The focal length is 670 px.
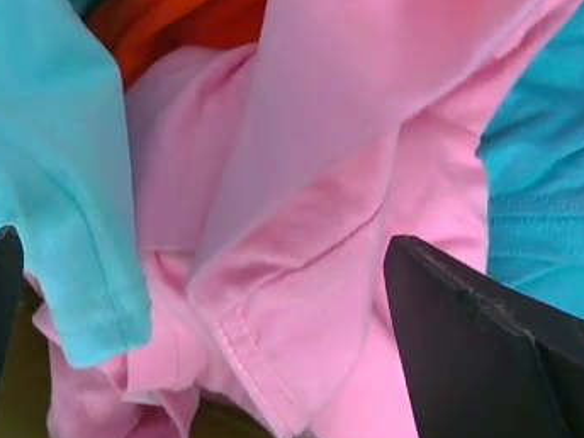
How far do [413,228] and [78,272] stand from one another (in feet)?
0.31

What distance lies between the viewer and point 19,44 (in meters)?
0.18

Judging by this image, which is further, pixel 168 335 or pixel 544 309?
pixel 168 335

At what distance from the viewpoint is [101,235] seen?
7.19 inches

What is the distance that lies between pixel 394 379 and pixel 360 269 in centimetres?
4.3

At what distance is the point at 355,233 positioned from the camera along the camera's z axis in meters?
0.18

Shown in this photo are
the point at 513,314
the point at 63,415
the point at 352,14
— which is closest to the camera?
the point at 513,314

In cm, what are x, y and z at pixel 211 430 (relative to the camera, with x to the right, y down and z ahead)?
(-3.1, 7.9, 25.6)

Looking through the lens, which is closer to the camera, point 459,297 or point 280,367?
point 459,297

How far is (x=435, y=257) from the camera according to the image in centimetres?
13.3

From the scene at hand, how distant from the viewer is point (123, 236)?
185 mm

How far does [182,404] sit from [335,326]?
7.1 centimetres

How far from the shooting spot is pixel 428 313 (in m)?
0.13

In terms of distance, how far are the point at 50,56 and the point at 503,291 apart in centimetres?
13.2

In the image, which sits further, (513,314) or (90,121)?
(90,121)

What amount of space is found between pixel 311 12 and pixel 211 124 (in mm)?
45

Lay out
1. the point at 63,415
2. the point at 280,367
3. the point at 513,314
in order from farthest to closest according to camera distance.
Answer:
the point at 63,415 > the point at 280,367 > the point at 513,314

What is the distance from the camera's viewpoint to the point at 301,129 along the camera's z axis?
0.551 ft

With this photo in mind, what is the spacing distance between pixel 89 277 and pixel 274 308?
5.3 centimetres

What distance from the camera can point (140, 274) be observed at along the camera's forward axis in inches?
7.44

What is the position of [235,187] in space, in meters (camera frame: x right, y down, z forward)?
(-0.015, -0.008, 0.174)

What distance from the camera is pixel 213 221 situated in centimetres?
17.7

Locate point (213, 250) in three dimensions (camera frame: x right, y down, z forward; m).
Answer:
(-0.021, 0.008, 0.175)
